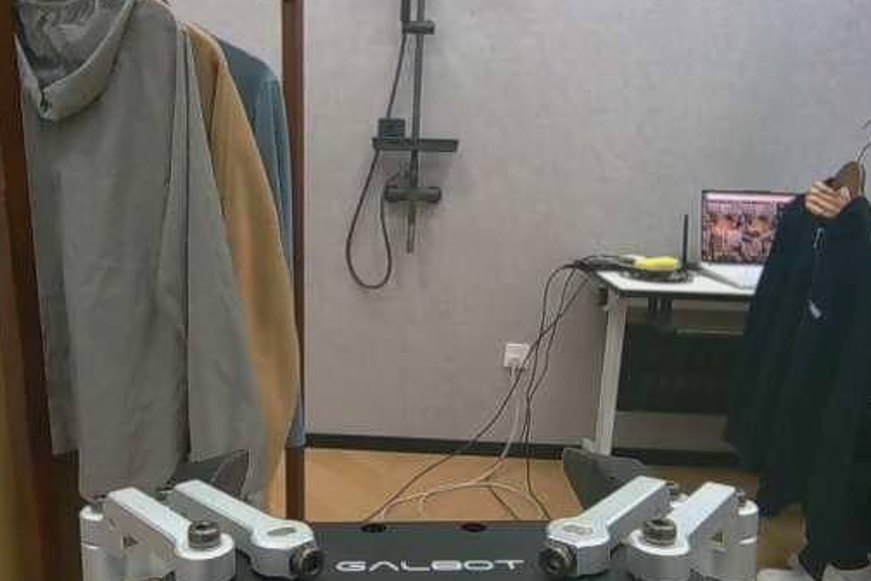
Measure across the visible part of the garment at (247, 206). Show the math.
Physical span ≈ 43.9 cm
Edges: (220, 49), (288, 434)
Span in pixels = √((288 − 220)² + (434 − 49)²) = 391 px
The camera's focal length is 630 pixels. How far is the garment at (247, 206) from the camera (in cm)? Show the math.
Distance = focal length × physical span / span in pixels = 630 × 43.9 / 391 = 70.7 cm
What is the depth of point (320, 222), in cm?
206.4
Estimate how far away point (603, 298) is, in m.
1.879
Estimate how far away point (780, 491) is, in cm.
130.5
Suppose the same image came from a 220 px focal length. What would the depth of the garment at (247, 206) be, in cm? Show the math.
Distance = focal length × physical span / span in pixels = 220 × 43.9 / 391 = 24.7 cm
